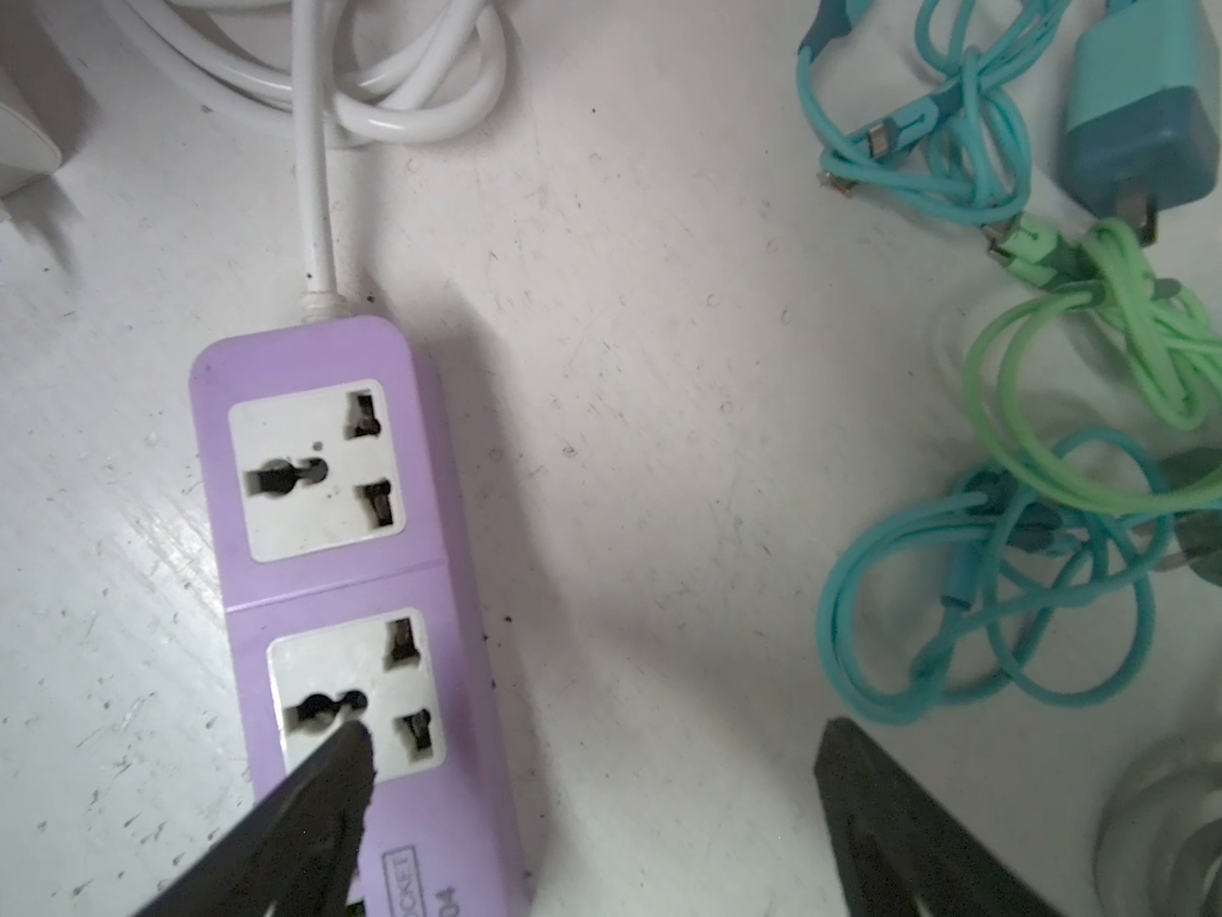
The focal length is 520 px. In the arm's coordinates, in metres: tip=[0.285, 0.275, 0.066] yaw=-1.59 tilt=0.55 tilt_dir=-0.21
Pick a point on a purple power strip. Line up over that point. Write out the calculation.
Purple power strip: pixel (442, 838)
Going straight down, the gripper lands at: (572, 651)
Error right in the picture ≈ -0.031 m
Error up in the picture ≈ -0.029 m
Picture right, in the arm's axes = (cos(yaw), sin(yaw)) = (cos(-1.59), sin(-1.59)) = (-0.019, -1.000)
Picture up, in the arm's axes = (-sin(yaw), cos(yaw)) = (1.000, -0.019)
Move = error right * picture right + error up * picture up = -0.031 * (-0.019, -1.000) + (-0.029) * (1.000, -0.019) = (-0.028, 0.032) m
Target = tip + move = (0.285, 0.275) + (-0.028, 0.032) = (0.257, 0.307) m
Distance to move = sqrt((-0.028)^2 + 0.032^2) = 0.043 m
Already lined up (within 0.02 m)? 0.043 >= 0.02, so no
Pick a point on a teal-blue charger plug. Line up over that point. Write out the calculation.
Teal-blue charger plug: pixel (1139, 144)
Going straight down, the gripper lands at: (572, 651)
Error right in the picture ≈ 0.159 m
Error up in the picture ≈ 0.135 m
Picture right, in the arm's axes = (cos(yaw), sin(yaw)) = (cos(-1.59), sin(-1.59)) = (-0.019, -1.000)
Picture up, in the arm's axes = (-sin(yaw), cos(yaw)) = (1.000, -0.019)
Move = error right * picture right + error up * picture up = 0.159 * (-0.019, -1.000) + 0.135 * (1.000, -0.019) = (0.132, -0.162) m
Target = tip + move = (0.285, 0.275) + (0.132, -0.162) = (0.417, 0.113) m
Distance to move = sqrt(0.132^2 + (-0.162)^2) = 0.209 m
Already lined up (within 0.02 m)? 0.209 >= 0.02, so no
